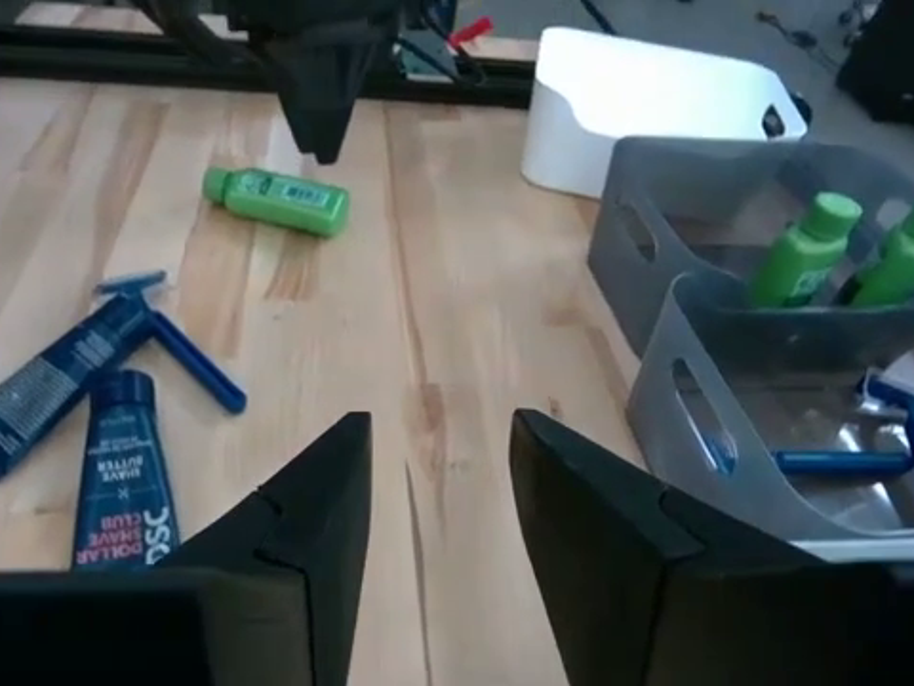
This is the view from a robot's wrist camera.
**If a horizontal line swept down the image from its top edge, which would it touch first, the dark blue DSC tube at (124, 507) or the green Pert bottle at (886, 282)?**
the green Pert bottle

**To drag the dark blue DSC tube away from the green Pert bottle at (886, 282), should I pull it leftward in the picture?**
yes

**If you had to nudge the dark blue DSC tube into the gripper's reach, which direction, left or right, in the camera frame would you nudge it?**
right

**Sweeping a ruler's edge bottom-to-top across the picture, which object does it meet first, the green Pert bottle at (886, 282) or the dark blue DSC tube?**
the dark blue DSC tube

